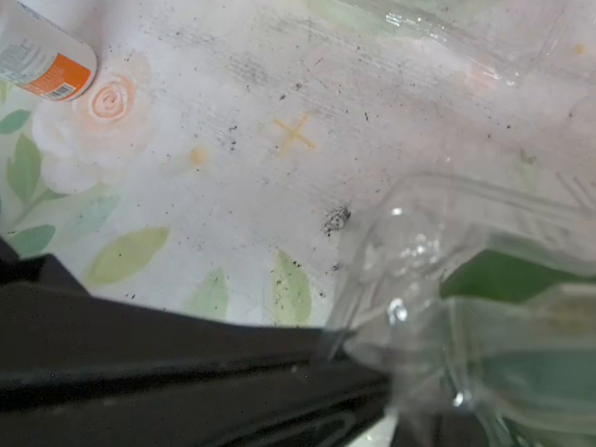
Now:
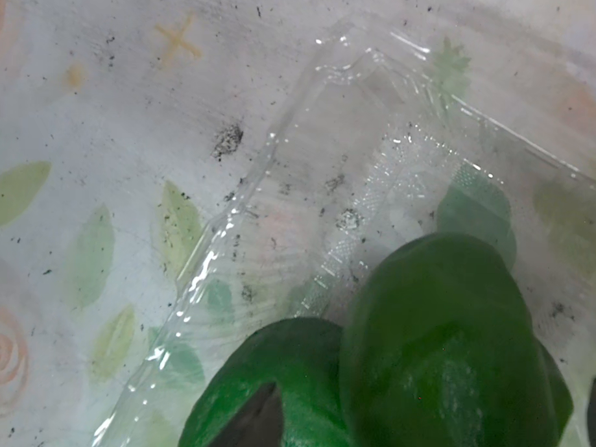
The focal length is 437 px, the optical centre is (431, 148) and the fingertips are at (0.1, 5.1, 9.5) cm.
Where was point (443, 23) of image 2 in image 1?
[519, 138]
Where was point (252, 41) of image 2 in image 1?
[360, 139]
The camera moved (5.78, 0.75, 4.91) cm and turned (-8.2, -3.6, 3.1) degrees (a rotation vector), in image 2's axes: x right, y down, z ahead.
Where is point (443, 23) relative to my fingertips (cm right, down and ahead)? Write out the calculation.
Match in image 1: (519, 138)
Lens distortion: small
With the camera's turn undone = (519, 138) rotated by (8.2, 3.6, -3.1) degrees = (547, 68)
Disparity in x = 547 - 443 = 104 px
Pixels from centre = 547 - 431 = 116 px
Depth = (focal length × move right - pixels from centre × move ahead) / disparity = (437 × 5.78 - 116 × 4.91) / 104 = (2525.86 - 569.56) / 104 = 1956.3 / 104 = 18.8 cm
Right of the camera ≈ 0.5 cm
Down from the camera ≈ -5.1 cm
Offset = (right, down, depth) - fingertips = (0.5, -5.1, 18.8) - (0.1, 5.1, 9.5) = (0.4, -10.2, 9.3) cm
Between the fingers? no
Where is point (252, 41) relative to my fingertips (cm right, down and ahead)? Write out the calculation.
Match in image 1: (360, 139)
Lens distortion: small
With the camera's turn undone = (360, 139) rotated by (8.2, 3.6, -3.1) degrees = (385, 79)
Disparity in x = 385 - 252 = 133 px
Pixels from centre = 385 - 431 = -46 px
Depth = (focal length × move right - pixels from centre × move ahead) / disparity = (437 × 5.78 - (-46) × 4.91) / 133 = (2525.86 - (-225.86)) / 133 = 2751.72 / 133 = 20.7 cm
Right of the camera ≈ -8.5 cm
Down from the camera ≈ -4.8 cm
Offset = (right, down, depth) - fingertips = (-8.5, -4.8, 20.7) - (0.1, 5.1, 9.5) = (-8.6, -9.9, 11.2) cm
Between the fingers? no
